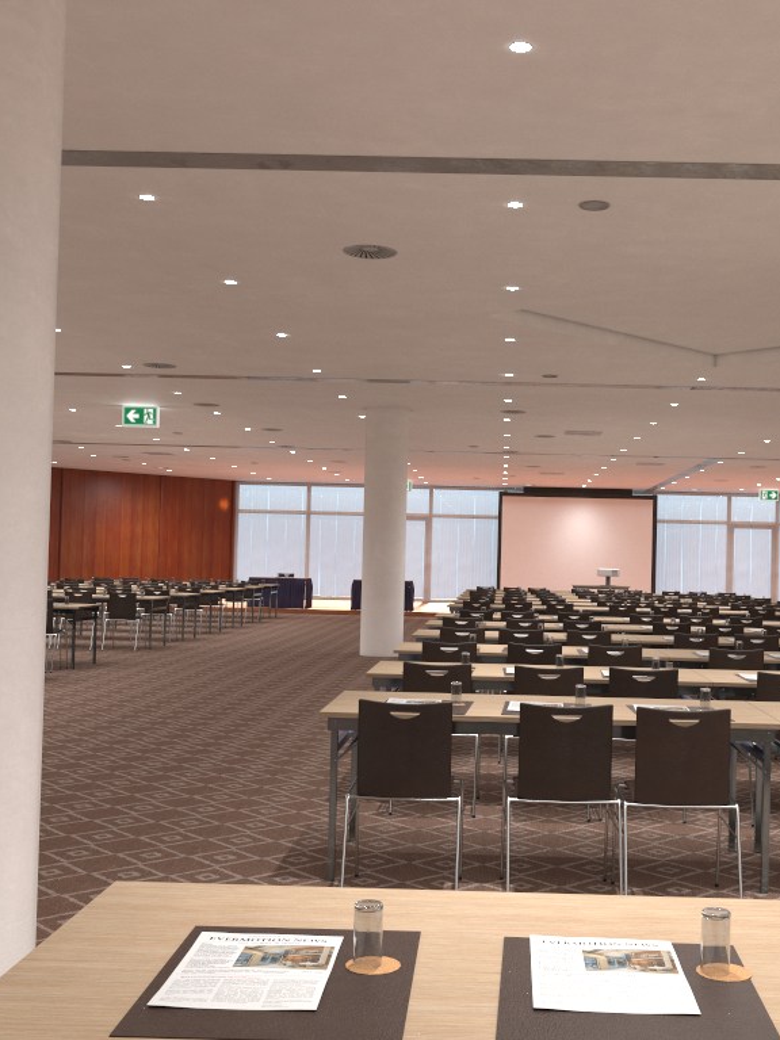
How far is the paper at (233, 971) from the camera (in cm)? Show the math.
Endpoints: (149, 1003), (343, 936)
Actual span ~ 37.6 cm
Span in the image = sqrt((343 - 149)**2 + (1003 - 936)**2) = 205 px
Focal length ~ 1200 px
Depth = focal length * actual span / span in the image = 1200 * 37.6 / 205 = 220.1 cm
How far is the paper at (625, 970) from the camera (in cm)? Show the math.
Endpoints: (530, 973), (687, 979)
Actual span ~ 29.2 cm
Span in the image = sqrt((687 - 530)**2 + (979 - 973)**2) = 157 px
Depth = focal length * actual span / span in the image = 1200 * 29.2 / 157 = 223.2 cm
